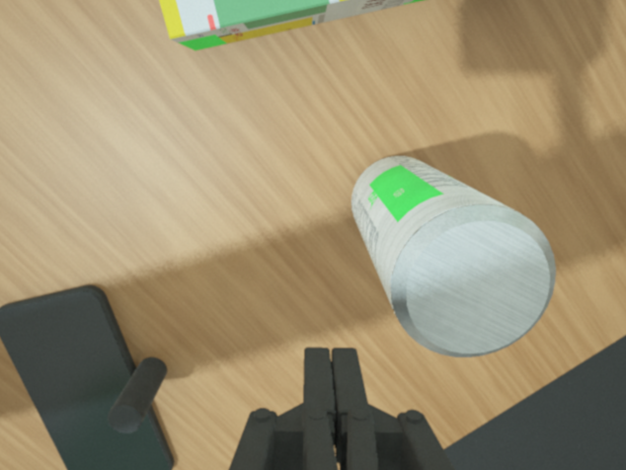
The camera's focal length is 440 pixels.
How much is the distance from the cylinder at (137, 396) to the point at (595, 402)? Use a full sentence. The straight-line distance between the cylinder at (137, 396) and the point at (595, 402) is 64.7 centimetres.
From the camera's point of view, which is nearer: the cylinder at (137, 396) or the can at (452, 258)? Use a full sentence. Of the cylinder at (137, 396) and the can at (452, 258), the one in front from the camera's view is the can.
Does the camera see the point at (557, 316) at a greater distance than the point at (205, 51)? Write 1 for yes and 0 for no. 1
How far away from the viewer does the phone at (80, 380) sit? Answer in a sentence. The distance from the camera to the phone at (80, 380) comes out to 28.9 centimetres.
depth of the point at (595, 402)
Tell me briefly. The camera depth at the point at (595, 402) is 63.2 centimetres.
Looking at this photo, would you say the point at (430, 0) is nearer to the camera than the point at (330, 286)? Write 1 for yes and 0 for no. 1
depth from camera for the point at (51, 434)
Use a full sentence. Looking through the camera, the point at (51, 434) is about 30.1 centimetres away.
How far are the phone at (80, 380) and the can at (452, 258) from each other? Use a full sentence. The Euclidean distance from the phone at (80, 380) to the can at (452, 258) measures 26.4 centimetres.
